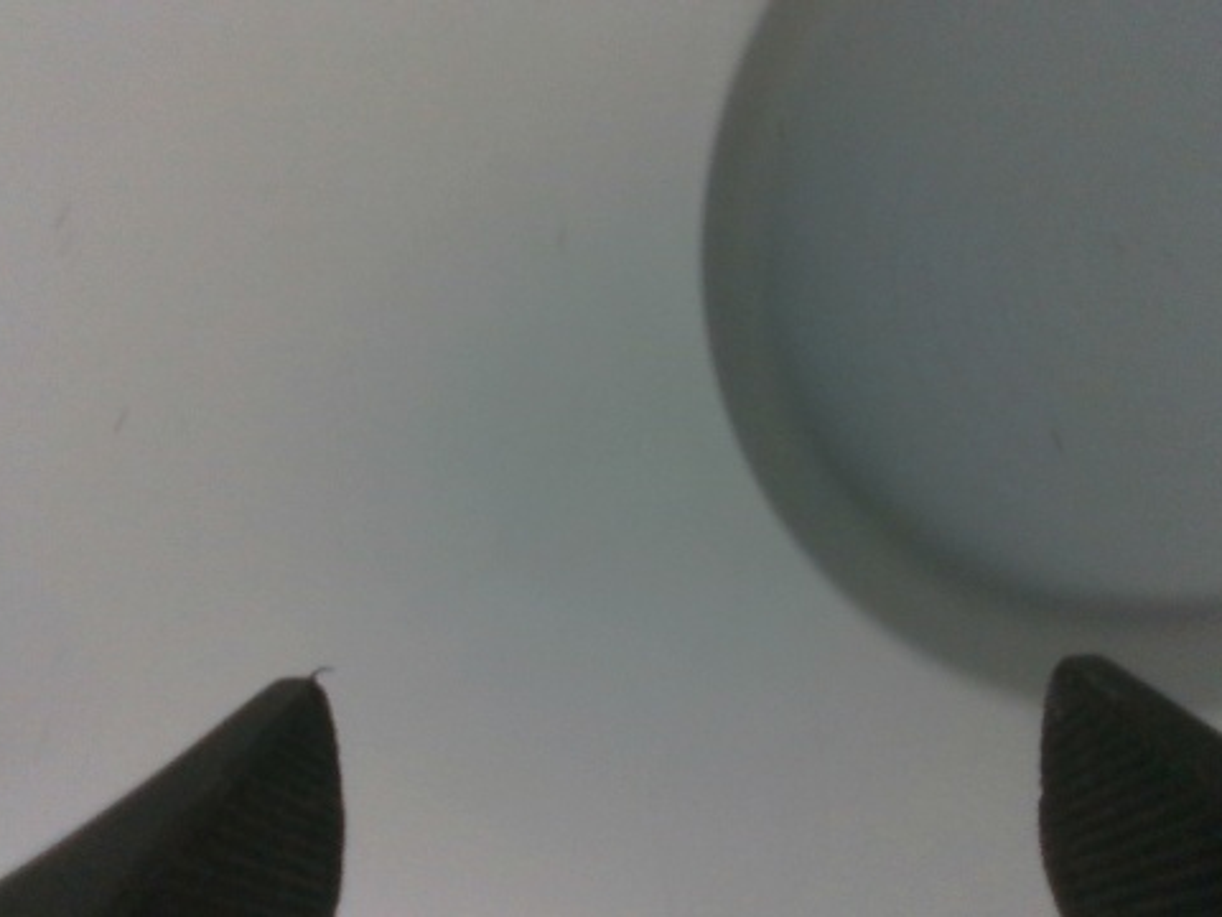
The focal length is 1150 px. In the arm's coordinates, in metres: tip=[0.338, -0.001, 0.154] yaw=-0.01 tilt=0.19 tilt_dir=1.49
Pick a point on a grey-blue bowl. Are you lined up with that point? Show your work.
Grey-blue bowl: pixel (1111, 306)
Spot straight below the gripper: (664, 492)
Offset right in the image: about 0.096 m
Offset up in the image: about 0.037 m
Image right, in the arm's axes = (cos(yaw), sin(yaw)) = (cos(-0.01), sin(-0.01)) = (1.000, -0.010)
Image up, in the arm's axes = (-sin(yaw), cos(yaw)) = (0.010, 1.000)
Move = offset right * image right + offset up * image up = 0.096 * (1.000, -0.010) + 0.037 * (0.010, 1.000) = (0.096, 0.036) m
Goal = tip + move = (0.338, -0.001) + (0.096, 0.036) = (0.434, 0.035) m
Length of the move = sqrt(0.096^2 + 0.036^2) = 0.103 m
Lined up (within 0.02 m)? 0.103 >= 0.02, so no
